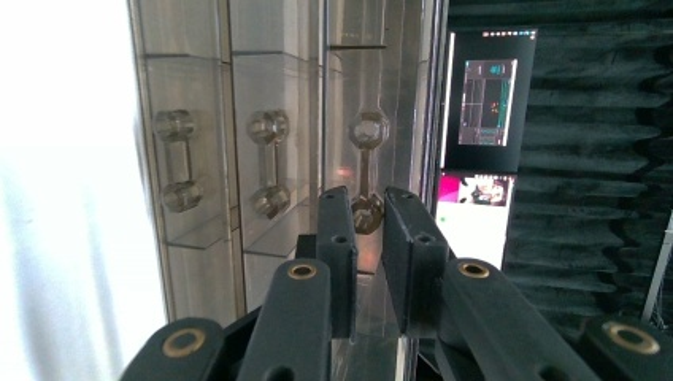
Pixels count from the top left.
**The point at x=597, y=51 farther than the point at x=456, y=294 by? Give it in metres.**
1.45 meters

**How far does the camera sit from the point at x=196, y=246? Give it in metres.**
0.14 meters

**Measure the point at x=565, y=177 to the screen located at x=483, y=135, straight line. Give it in metres.**
0.59 meters

**How far is the screen located at x=483, y=135 from me, looking through this camera? Give it in metres.**
1.42 meters

